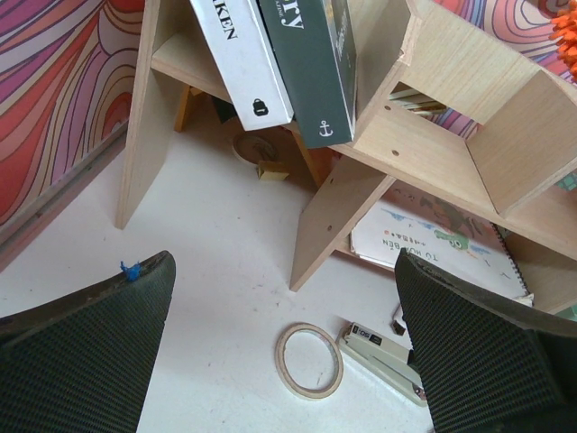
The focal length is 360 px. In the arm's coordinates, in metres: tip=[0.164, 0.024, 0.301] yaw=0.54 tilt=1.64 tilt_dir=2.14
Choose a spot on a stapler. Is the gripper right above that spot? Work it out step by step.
Stapler: pixel (385, 358)
Spot straight below the gripper: (164, 428)
Error right in the picture ≈ 0.253 m
Error up in the picture ≈ 0.094 m
Picture right, in the arm's axes = (cos(yaw), sin(yaw)) = (cos(0.54), sin(0.54)) = (0.858, 0.514)
Picture up, in the arm's axes = (-sin(yaw), cos(yaw)) = (-0.514, 0.858)
Move = error right × picture right + error up × picture up = 0.253 × (0.858, 0.514) + 0.094 × (-0.514, 0.858) = (0.169, 0.211) m
Goal = tip + move = (0.164, 0.024) + (0.169, 0.211) = (0.333, 0.235) m
Length of the move = √(0.169² + 0.211²) = 0.270 m
Lined up (within 0.02 m)? 0.270 ≥ 0.02, so no
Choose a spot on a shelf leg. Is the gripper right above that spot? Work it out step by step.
Shelf leg: pixel (355, 185)
Spot straight below the gripper: (164, 428)
Error right in the picture ≈ 0.137 m
Error up in the picture ≈ 0.222 m
Picture right, in the arm's axes = (cos(yaw), sin(yaw)) = (cos(0.54), sin(0.54)) = (0.858, 0.514)
Picture up, in the arm's axes = (-sin(yaw), cos(yaw)) = (-0.514, 0.858)
Move = error right × picture right + error up × picture up = 0.137 × (0.858, 0.514) + 0.222 × (-0.514, 0.858) = (0.003, 0.261) m
Goal = tip + move = (0.164, 0.024) + (0.003, 0.261) = (0.167, 0.285) m
Length of the move = √(0.003² + 0.261²) = 0.261 m
Lined up (within 0.02 m)? 0.261 ≥ 0.02, so no
